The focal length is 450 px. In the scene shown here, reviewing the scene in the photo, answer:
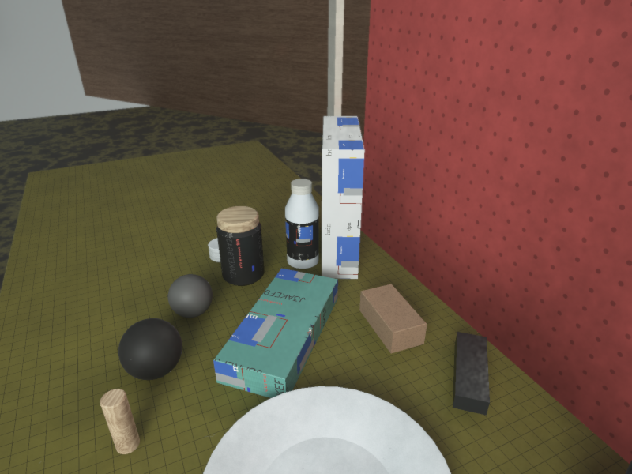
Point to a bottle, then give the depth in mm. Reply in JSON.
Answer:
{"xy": [302, 226], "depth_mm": 662}

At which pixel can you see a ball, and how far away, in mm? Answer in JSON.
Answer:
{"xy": [150, 349], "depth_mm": 470}

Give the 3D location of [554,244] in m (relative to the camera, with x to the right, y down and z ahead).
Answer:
(0.454, 0.014, 0.855)

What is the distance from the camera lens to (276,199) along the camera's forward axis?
919mm

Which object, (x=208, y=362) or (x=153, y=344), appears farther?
(x=208, y=362)

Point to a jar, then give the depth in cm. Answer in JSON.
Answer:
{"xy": [240, 245], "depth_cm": 61.9}

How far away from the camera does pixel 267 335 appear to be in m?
0.516

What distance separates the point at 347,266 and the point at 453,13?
0.650 m

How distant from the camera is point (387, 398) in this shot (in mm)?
482

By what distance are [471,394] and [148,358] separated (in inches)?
13.22

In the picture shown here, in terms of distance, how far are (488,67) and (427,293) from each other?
1.752ft

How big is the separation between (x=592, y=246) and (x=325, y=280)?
19.76 inches

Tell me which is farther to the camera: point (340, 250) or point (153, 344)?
point (340, 250)

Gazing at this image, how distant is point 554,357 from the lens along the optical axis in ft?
2.995

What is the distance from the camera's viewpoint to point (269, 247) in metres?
0.754

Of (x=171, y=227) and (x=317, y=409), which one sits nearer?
(x=317, y=409)

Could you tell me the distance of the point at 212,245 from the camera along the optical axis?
71.5 centimetres

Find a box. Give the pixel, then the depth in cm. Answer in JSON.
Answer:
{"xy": [341, 196], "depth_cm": 60.7}

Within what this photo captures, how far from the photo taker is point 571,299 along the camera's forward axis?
2.781 ft

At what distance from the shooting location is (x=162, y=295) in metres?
0.640

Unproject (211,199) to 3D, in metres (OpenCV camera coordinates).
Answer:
(-0.214, -0.077, 0.920)
